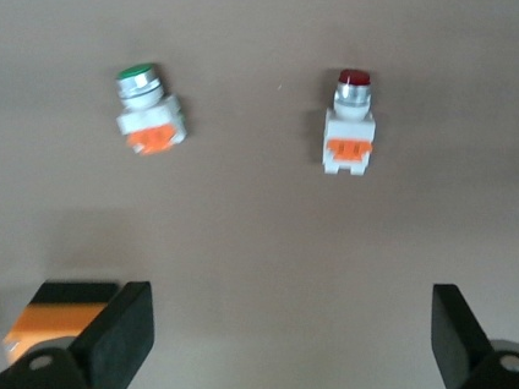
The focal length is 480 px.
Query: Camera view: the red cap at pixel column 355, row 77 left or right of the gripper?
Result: Right.
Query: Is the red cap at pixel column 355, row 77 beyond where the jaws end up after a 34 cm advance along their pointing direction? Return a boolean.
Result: False
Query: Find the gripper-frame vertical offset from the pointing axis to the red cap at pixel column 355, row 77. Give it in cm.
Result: Up 8.5 cm.
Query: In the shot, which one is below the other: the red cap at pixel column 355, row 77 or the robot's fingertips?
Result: The robot's fingertips.
